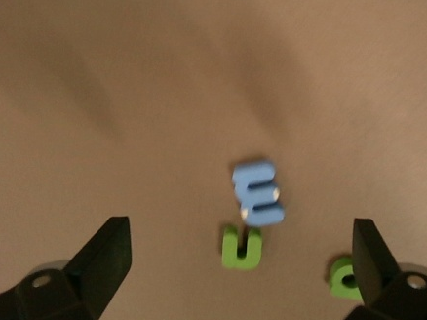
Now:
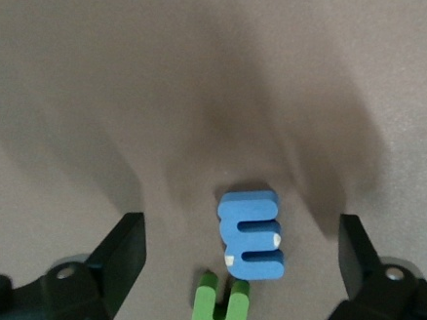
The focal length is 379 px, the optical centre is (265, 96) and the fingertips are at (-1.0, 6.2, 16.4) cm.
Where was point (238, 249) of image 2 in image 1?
[249, 204]
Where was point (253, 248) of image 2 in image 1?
[259, 202]
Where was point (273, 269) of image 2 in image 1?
[275, 216]
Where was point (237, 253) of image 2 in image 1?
[249, 207]
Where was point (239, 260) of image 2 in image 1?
[251, 213]
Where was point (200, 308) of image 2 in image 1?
[227, 252]
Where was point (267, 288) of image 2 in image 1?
[273, 231]
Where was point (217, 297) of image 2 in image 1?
[239, 242]
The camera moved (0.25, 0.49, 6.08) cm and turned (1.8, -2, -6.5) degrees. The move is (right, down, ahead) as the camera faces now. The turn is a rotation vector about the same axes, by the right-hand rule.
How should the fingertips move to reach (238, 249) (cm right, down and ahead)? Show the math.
Match in image 1: (249, 204)
Lens distortion: small
With the camera's turn undone = (249, 204) rotated by (-1.8, 2, 6.5) degrees = (249, 215)
Disparity in y = 215 − 249 = -34 px
Pixels from centre = 215 − 96 = 119 px
Depth = (focal length × move down − pixels from centre × move ahead) ÷ disparity = (379 × 0.49 − 119 × 6.08) ÷ (-34) = (185.71 − 723.52) ÷ (-34) = -537.81 ÷ (-34) = 15.8 cm
Right of the camera = (x − centre x) × depth ÷ focal length = (238 − 265) × 15.8 ÷ 379 = -1.1 cm
Down from the camera = (y − centre y) × depth ÷ focal length = (249 − 96) × 15.8 ÷ 379 = 6.4 cm
Offset = (right, down, depth) − fingertips = (-1.1, 6.4, 15.8) − (-1.0, 6.2, 16.4) = (-0.1, 0.2, -0.6) cm
Between the fingers? yes
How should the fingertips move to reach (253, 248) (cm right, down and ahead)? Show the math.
Match in image 1: (259, 202)
Lens distortion: small
With the camera's turn undone = (259, 202) rotated by (-1.8, 2, 6.5) degrees = (259, 214)
Disparity in y = 214 − 248 = -34 px
Pixels from centre = 214 − 96 = 118 px
Depth = (focal length × move down − pixels from centre × move ahead) ÷ disparity = (379 × 0.49 − 118 × 6.08) ÷ (-34) = (185.71 − 717.44) ÷ (-34) = -531.73 ÷ (-34) = 15.6 cm
Right of the camera = (x − centre x) × depth ÷ focal length = (253 − 265) × 15.6 ÷ 379 = -0.5 cm
Down from the camera = (y − centre y) × depth ÷ focal length = (248 − 96) × 15.6 ÷ 379 = 6.3 cm
Offset = (right, down, depth) − fingertips = (-0.5, 6.3, 15.6) − (-1.0, 6.2, 16.4) = (0.5, 0.1, -0.8) cm
Between the fingers? yes
